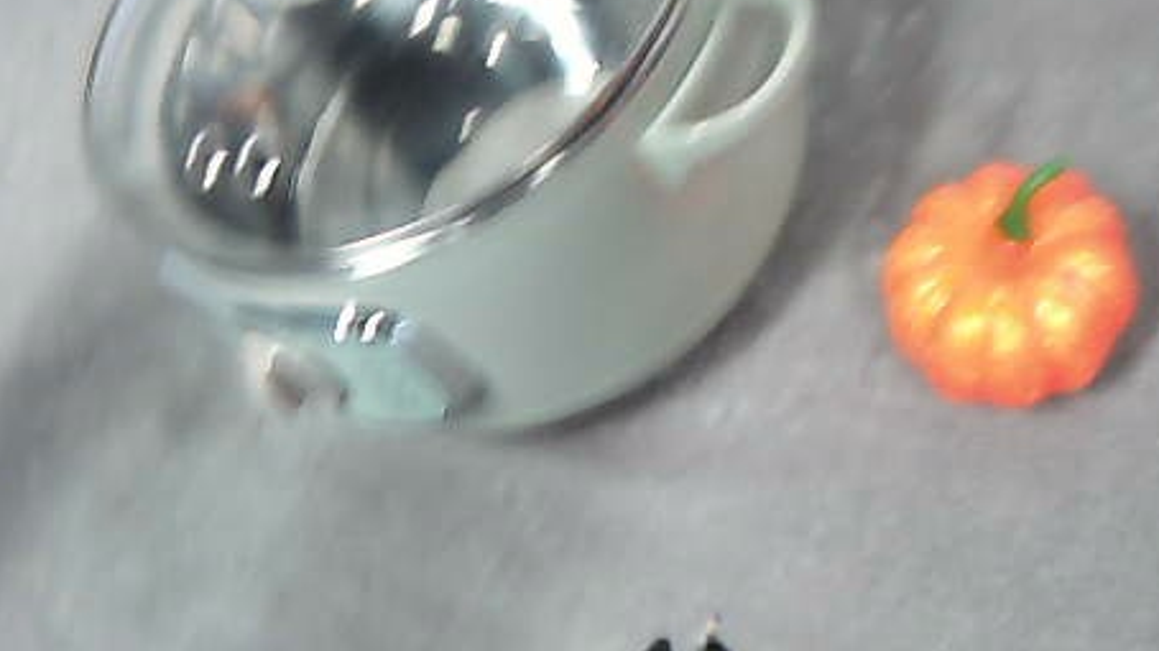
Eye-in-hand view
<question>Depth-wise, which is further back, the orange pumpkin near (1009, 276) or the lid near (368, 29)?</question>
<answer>lid</answer>
